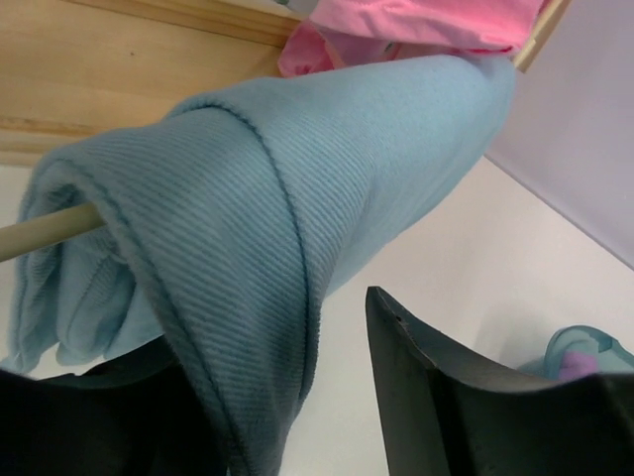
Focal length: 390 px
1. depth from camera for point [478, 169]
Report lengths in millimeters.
596 mm.
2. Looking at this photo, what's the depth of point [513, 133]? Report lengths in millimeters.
595 mm.
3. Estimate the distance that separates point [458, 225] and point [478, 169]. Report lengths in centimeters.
12.9 cm.
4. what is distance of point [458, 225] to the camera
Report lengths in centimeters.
52.5 cm.
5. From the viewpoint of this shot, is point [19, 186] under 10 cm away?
No.
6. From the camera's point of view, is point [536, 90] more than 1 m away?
No.
